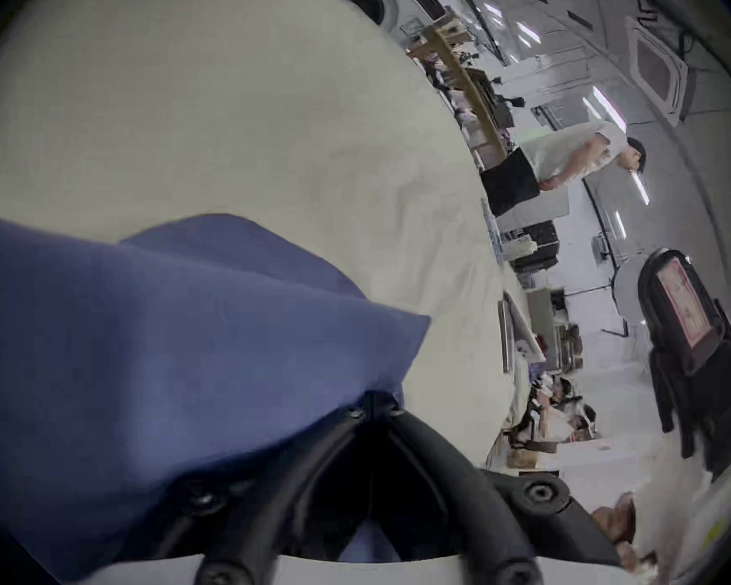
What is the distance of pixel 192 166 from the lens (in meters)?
0.07

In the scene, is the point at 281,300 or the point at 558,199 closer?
the point at 281,300

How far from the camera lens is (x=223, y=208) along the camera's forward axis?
0.272 ft

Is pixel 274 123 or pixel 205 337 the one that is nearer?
pixel 205 337

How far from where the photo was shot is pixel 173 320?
64 millimetres

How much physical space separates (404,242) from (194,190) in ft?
0.51

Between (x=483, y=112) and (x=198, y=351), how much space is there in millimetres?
1688

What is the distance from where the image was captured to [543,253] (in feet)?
16.20

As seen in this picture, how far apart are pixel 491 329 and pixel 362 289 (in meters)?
0.36

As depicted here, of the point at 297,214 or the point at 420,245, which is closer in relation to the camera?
the point at 297,214

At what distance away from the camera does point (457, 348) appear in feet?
0.83

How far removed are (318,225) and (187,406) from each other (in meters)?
0.10

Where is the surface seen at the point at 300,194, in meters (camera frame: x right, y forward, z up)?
(-0.034, 0.118, 0.051)

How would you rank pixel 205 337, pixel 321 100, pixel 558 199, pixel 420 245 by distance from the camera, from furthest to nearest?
pixel 558 199
pixel 420 245
pixel 321 100
pixel 205 337

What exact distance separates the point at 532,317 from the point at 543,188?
2.47m

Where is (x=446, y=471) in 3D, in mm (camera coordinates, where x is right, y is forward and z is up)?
(24, 58, -54)

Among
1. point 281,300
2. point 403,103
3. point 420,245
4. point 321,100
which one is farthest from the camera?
point 403,103

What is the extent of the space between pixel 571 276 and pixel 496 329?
8532 mm

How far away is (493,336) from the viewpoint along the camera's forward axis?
41.3cm

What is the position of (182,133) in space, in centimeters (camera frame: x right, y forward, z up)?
(-7.6, 6.7, 6.5)

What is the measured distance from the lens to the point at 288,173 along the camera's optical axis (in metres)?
0.11

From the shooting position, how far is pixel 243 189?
0.301 feet

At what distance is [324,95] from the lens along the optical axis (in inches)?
5.73
